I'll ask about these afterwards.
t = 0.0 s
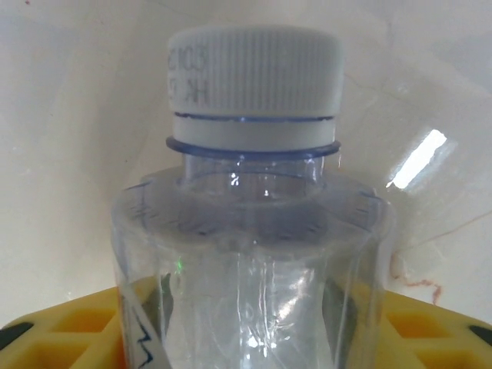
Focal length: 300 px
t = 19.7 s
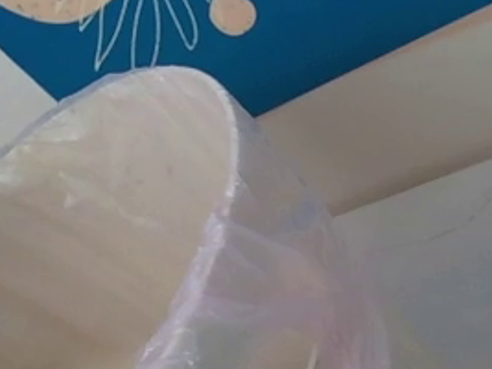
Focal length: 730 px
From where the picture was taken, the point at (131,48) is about 602 mm away.
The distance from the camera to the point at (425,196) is 620 mm.
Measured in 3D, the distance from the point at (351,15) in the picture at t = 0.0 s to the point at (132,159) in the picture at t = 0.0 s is 81 mm.
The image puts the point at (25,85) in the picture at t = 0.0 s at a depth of 97 mm.
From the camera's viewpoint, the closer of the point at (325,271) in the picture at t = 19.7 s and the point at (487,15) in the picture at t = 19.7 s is the point at (325,271) in the picture at t = 19.7 s.
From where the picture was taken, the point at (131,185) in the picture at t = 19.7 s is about 378 mm away.
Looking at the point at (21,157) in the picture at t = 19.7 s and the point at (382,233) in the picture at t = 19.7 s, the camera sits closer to the point at (21,157) in the picture at t = 19.7 s.
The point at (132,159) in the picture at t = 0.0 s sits 102 mm from the camera.
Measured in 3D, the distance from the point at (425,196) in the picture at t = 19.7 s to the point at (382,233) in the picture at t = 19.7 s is 48 mm.
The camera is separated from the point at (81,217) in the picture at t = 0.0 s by 109 mm.
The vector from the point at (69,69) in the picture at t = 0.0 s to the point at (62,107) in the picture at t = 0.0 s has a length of 12 mm.
